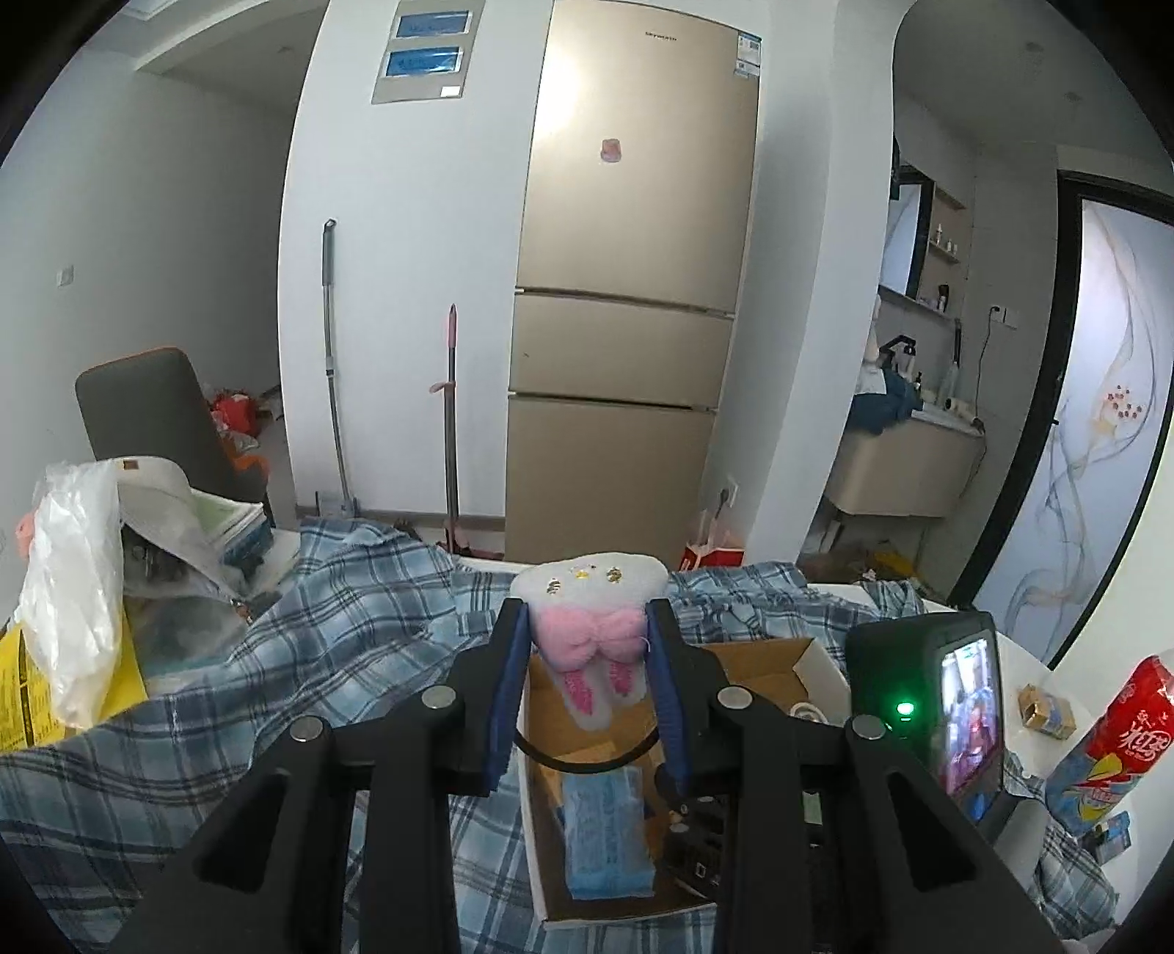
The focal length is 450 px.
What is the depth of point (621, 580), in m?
0.121
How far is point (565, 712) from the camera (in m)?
0.289
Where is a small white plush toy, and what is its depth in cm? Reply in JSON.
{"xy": [588, 624], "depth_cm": 11.1}
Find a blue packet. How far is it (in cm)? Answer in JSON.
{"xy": [609, 862], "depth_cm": 15.8}
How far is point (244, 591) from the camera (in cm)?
31.6
